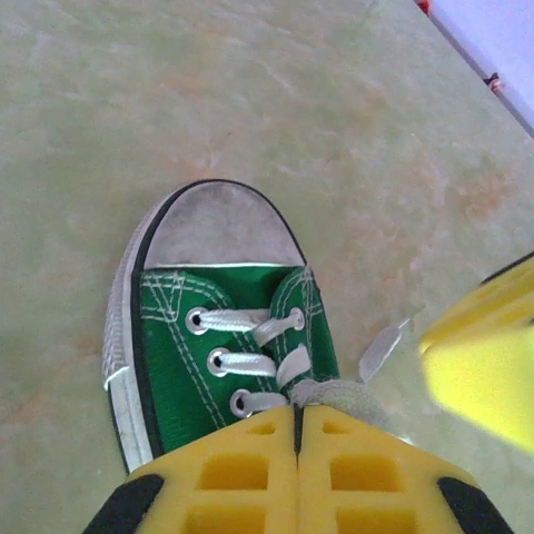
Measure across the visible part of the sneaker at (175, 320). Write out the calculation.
True span ≈ 8.7 cm
Opposite edges: (104, 352), (306, 264)
Span in pixels = √((306 − 104)² + (352 − 264)²) = 220 px
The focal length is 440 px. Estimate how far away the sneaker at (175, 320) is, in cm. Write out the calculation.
Depth = focal length × true span / span in pixels = 440 × 8.7 / 220 = 17.4 cm
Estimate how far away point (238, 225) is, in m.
0.185
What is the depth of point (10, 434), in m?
0.142
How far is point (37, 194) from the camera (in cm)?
19.2
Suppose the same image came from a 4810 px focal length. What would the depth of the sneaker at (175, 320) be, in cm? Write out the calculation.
Depth = focal length × true span / span in pixels = 4810 × 8.7 / 220 = 190.2 cm
